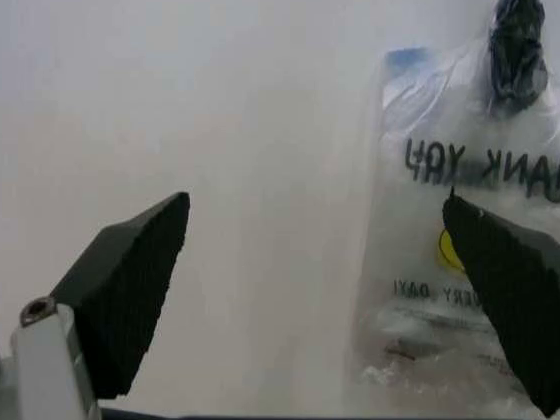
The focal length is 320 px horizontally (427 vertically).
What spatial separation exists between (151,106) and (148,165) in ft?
0.212

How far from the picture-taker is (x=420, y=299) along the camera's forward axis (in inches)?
17.61

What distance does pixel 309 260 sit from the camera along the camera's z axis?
1.628 ft

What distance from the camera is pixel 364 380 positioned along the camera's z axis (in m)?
0.471

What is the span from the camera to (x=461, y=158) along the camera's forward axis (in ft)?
1.368

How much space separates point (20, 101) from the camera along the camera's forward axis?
47.1 cm

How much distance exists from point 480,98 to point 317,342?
352 mm

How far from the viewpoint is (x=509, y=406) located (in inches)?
17.52

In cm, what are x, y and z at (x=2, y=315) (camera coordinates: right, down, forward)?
(-46.5, 13.2, 55.4)

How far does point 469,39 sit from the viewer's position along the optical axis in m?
0.414

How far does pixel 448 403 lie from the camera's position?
0.462 m

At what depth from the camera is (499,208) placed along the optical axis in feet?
1.414

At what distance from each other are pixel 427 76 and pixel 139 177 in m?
0.412

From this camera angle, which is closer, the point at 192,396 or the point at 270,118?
the point at 270,118

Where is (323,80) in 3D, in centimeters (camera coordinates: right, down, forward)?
(5.9, -13.2, 43.8)

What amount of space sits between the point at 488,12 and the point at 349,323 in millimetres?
378

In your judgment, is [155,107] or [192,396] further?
[192,396]

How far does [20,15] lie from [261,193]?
374mm

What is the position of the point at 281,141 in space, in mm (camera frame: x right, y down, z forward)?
(3, -73, 459)

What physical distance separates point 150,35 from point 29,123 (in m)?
0.210

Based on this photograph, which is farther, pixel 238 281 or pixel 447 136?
pixel 238 281
